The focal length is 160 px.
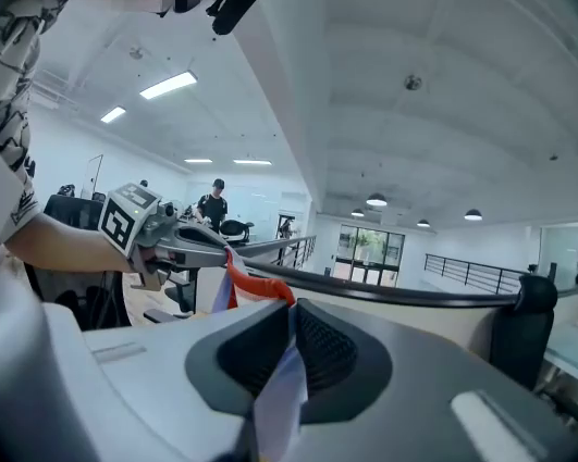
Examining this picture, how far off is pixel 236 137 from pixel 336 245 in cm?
519.8

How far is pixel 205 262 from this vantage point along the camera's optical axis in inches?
8.57

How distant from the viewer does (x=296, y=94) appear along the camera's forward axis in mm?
1094

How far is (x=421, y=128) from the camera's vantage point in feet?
7.553

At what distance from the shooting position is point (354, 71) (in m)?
1.675

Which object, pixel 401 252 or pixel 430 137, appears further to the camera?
pixel 401 252

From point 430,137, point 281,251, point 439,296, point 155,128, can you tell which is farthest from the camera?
point 155,128

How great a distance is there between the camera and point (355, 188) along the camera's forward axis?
567.0cm

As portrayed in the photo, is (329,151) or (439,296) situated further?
(329,151)

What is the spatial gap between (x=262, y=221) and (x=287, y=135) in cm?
378.9

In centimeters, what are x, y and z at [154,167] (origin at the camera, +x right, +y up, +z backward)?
(-432.3, 193.8, -421.6)

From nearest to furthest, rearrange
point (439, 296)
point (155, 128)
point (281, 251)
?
1. point (439, 296)
2. point (281, 251)
3. point (155, 128)

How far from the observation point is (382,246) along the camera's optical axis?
19.514 ft

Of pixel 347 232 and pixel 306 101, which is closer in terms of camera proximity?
pixel 306 101

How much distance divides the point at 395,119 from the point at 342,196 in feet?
12.998

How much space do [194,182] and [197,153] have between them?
1.044m

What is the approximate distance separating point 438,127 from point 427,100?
29.54 inches

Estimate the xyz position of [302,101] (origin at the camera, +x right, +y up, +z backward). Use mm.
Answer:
(113, 1194, -1268)

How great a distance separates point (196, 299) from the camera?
692 mm

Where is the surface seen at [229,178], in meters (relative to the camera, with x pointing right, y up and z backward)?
(-2.095, 1.799, -5.410)

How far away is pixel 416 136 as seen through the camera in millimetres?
2553

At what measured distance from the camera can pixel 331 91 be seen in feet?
7.162

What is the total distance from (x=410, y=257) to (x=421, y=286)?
4.194 ft
